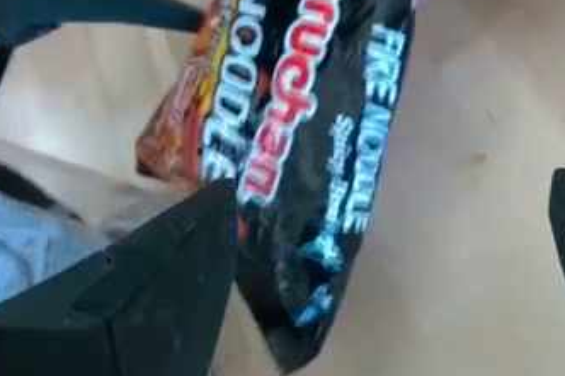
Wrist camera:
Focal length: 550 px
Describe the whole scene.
A mostly black noodle packet with red, white and pale blue lettering is at a dark gripper jaw, above a pale wooden-looking surface. Part of the packet is orange, and something light blue-grey that looks like fabric shows at the left edge. The picture is somewhat blurry.
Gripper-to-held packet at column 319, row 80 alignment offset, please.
left by 15 millimetres, up by 12 millimetres
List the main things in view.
Noodle packet, dark gripper jaws, pale wooden-looking surface, light blue-grey fabric-like item
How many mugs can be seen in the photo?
There are no mugs in the photo.
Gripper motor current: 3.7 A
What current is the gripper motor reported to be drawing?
3.7 A
